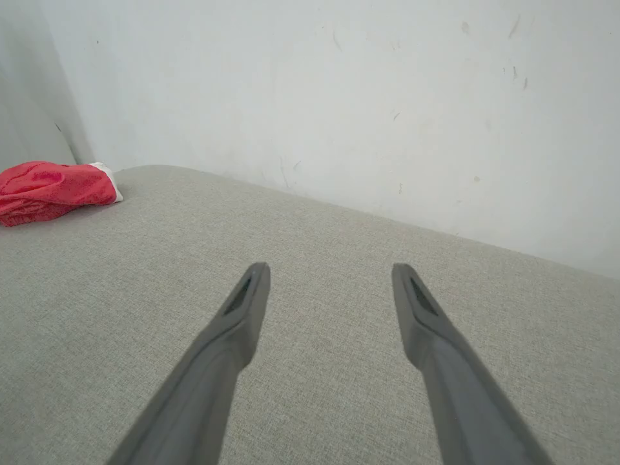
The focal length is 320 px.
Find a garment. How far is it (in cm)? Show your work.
Location: (19, 197)
Endpoints: (4, 170), (20, 224)
Span in the image = sqrt((20 - 4)^2 + (224 - 170)^2) = 56 px
Physical span ≈ 7.2 cm
Distance = focal length * physical span / span in the image = 320 * 7.2 / 56 = 41.1 cm
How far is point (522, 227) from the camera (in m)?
0.537
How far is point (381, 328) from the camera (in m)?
0.278
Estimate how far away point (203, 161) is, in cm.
79.7
